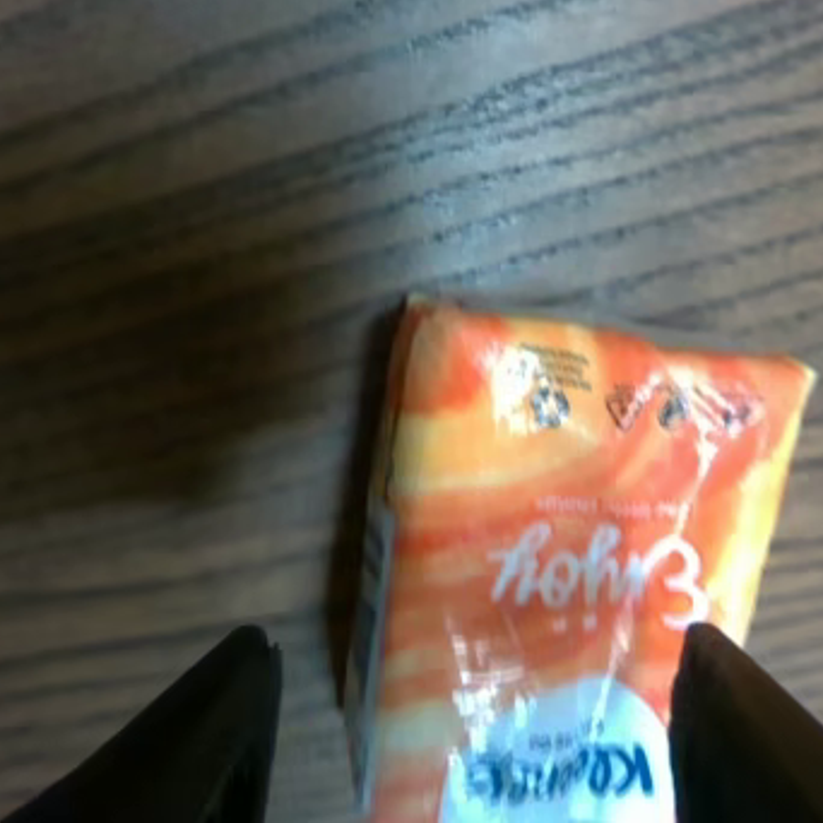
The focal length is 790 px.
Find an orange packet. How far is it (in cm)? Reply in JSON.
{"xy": [588, 446], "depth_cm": 9.8}
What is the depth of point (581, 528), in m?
0.101
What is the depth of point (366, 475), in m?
0.122
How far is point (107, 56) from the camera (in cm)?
10.3
